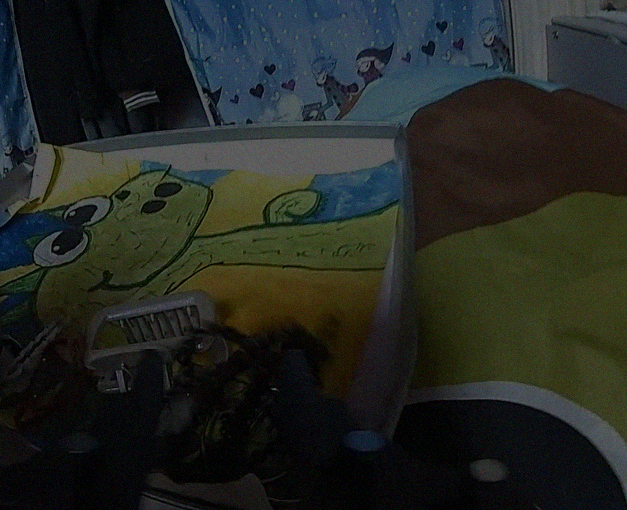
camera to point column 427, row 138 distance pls Around 0.304 metres.
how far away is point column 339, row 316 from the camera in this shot Around 0.202 metres.
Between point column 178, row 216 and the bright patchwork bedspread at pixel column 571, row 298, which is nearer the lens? The bright patchwork bedspread at pixel column 571, row 298.
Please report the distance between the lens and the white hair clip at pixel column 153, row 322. Around 0.169 metres.
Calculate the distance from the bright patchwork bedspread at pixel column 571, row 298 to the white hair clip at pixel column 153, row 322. Around 0.195 metres.
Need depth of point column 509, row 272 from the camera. Around 0.194 metres.
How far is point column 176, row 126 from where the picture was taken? Around 1.001 metres.
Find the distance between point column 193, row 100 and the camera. Around 0.973 metres.
